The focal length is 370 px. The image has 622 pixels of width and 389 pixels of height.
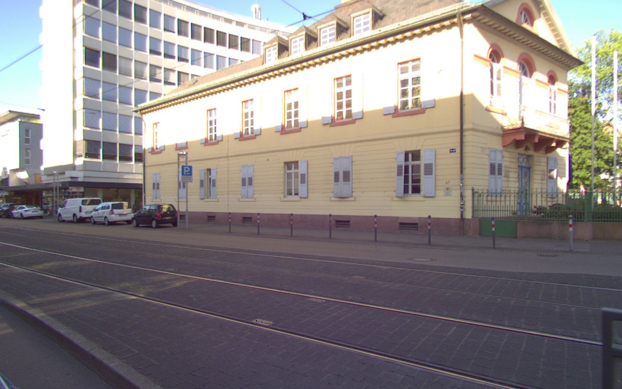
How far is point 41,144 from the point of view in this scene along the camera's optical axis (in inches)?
2067

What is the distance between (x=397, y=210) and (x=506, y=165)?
5.18 metres

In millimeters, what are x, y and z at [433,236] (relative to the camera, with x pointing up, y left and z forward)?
(-1673, -4926, 15218)

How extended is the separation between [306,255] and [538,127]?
15.3 meters

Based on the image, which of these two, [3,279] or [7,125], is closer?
[3,279]

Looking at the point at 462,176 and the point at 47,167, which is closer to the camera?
the point at 462,176

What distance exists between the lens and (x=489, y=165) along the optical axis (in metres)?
16.1

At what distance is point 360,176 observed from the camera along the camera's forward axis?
18.4 meters

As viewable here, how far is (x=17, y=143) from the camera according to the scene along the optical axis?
168 ft

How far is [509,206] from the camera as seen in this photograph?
17.1 metres

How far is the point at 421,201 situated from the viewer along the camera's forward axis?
653 inches

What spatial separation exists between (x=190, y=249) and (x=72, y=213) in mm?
23585

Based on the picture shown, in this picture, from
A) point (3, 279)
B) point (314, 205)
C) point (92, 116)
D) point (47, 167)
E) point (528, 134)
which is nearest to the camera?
point (3, 279)

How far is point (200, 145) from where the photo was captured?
26.1 metres

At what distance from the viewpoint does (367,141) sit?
18.2 meters

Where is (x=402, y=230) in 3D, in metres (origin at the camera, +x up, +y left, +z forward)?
(-1.62, -4.19, 17.18)

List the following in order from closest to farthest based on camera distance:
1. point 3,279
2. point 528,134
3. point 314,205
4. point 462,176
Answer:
1. point 3,279
2. point 462,176
3. point 528,134
4. point 314,205

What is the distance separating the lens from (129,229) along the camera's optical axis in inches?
865

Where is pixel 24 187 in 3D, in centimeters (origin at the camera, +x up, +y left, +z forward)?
(80, 3591, 4545)

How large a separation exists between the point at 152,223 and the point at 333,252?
15037 mm

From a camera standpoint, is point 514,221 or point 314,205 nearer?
point 514,221

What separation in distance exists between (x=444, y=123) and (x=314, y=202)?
24.8ft

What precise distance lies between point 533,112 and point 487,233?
7.63 meters
